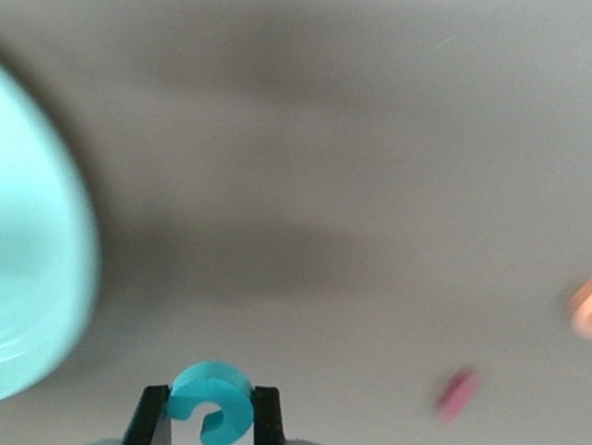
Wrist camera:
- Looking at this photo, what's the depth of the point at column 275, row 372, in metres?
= 0.274
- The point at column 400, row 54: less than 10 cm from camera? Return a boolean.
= False
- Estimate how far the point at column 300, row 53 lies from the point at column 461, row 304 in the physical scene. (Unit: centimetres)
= 14.0
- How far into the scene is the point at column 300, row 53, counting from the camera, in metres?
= 0.200
